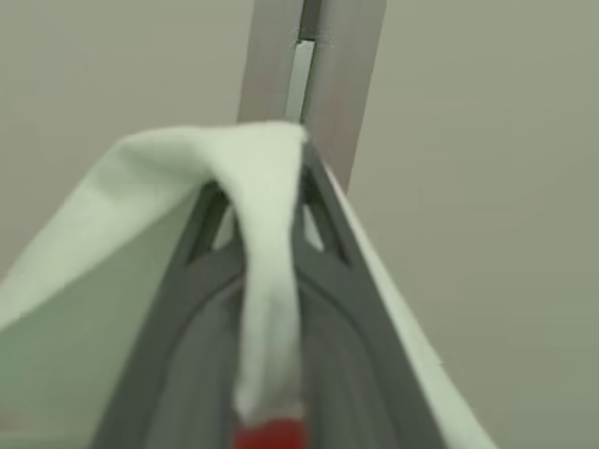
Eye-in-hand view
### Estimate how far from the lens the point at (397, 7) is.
40.7 cm

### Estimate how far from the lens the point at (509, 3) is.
43.2 cm

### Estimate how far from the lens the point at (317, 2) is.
38.9 cm

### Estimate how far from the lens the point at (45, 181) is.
37.6 cm

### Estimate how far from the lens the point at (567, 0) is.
44.5 cm

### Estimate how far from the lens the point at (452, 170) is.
46.4 cm

